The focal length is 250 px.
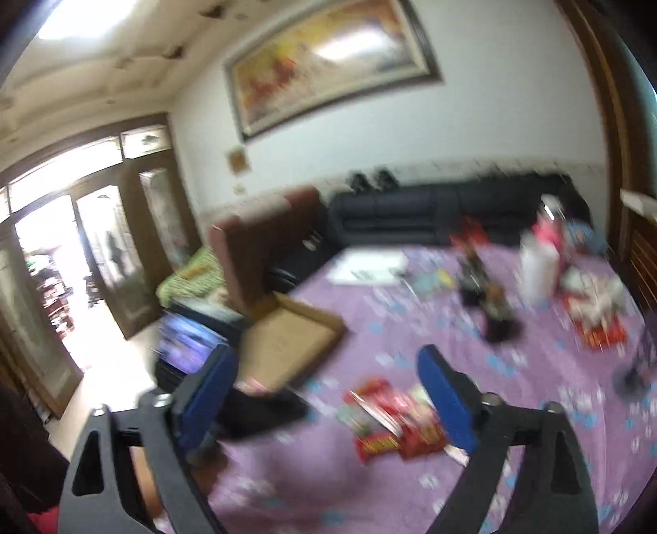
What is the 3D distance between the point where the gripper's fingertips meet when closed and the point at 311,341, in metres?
0.356

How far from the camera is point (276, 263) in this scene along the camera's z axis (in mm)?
1660

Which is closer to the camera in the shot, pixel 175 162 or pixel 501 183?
pixel 501 183

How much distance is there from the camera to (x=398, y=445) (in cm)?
23.7

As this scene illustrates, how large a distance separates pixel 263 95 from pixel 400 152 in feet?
4.599

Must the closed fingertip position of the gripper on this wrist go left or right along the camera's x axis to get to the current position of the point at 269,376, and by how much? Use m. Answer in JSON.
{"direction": "left", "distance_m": 0.099}

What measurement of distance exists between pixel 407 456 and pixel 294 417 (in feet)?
0.505

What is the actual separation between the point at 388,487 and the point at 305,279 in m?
1.331

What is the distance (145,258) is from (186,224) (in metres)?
0.757

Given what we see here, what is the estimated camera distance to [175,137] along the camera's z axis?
105.91 inches

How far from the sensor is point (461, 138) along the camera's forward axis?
1.304 meters

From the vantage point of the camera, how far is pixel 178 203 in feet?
9.462

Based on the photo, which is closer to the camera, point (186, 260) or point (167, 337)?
point (167, 337)

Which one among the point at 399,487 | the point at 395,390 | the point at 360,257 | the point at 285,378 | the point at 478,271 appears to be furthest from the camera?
the point at 360,257

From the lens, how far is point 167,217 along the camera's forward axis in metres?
2.770

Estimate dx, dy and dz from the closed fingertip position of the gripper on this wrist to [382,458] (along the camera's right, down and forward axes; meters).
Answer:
(0.065, 0.179, 0.108)

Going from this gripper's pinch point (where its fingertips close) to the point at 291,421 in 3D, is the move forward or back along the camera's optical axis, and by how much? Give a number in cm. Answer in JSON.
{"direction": "forward", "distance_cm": 5.6}

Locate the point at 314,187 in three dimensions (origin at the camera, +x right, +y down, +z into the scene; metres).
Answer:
(-0.107, -0.751, 2.038)

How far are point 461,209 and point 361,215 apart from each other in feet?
2.191

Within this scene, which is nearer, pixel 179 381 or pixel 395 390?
pixel 179 381

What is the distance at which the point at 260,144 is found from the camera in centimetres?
214.1

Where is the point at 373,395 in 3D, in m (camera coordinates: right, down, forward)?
(0.065, 0.164, 0.318)

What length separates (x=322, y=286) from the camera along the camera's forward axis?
0.687m

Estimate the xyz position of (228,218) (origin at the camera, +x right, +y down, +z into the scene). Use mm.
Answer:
(-584, -345, 1398)

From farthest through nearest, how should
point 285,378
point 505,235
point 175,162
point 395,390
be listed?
1. point 175,162
2. point 505,235
3. point 285,378
4. point 395,390

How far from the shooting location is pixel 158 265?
270.8 centimetres

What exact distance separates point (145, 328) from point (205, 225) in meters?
1.601
